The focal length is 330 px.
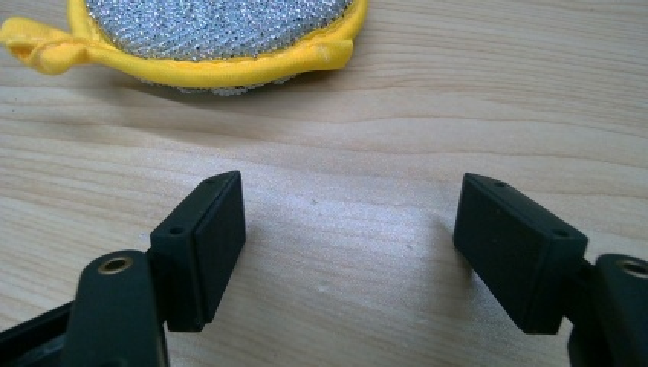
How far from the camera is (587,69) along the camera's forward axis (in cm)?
14.2

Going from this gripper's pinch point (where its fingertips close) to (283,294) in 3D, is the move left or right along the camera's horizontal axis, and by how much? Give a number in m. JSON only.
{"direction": "left", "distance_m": 0.020}

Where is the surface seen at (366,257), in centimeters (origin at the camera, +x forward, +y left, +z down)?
(10.2, -1.3, 2.3)

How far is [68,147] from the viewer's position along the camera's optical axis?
12.1 centimetres

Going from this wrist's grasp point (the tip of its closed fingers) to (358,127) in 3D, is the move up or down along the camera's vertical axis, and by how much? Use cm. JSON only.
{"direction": "up", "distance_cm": 2.7}

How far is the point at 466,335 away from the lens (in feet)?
0.301

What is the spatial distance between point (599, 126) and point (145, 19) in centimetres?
17.1

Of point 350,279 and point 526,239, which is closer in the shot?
point 526,239

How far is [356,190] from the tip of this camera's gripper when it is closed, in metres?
0.005

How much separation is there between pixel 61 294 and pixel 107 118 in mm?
66

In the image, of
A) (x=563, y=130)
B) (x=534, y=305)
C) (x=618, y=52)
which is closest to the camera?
(x=534, y=305)

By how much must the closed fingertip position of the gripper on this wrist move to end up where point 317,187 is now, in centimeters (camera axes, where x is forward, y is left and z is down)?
(0.1, 1.1, -0.5)

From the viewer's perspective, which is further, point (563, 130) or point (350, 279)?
point (563, 130)

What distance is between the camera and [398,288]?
9.8cm

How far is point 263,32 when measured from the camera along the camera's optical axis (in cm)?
11.3

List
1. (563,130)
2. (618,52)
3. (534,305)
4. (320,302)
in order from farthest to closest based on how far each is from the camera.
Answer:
1. (618,52)
2. (563,130)
3. (320,302)
4. (534,305)

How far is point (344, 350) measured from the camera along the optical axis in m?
0.090

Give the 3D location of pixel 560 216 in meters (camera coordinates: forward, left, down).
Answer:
(0.109, -0.078, 0.011)

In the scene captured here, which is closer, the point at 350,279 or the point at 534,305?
the point at 534,305

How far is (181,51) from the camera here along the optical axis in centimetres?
11.0

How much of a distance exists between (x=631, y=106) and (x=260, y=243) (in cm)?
15.4

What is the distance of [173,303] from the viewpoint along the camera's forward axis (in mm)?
65

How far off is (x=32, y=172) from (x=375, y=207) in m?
0.120

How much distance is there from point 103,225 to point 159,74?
53mm

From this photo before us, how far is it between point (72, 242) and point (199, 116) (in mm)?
59

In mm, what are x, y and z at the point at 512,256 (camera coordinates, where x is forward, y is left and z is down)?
(69, -40, 15)

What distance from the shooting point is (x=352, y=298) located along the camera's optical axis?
9.6cm
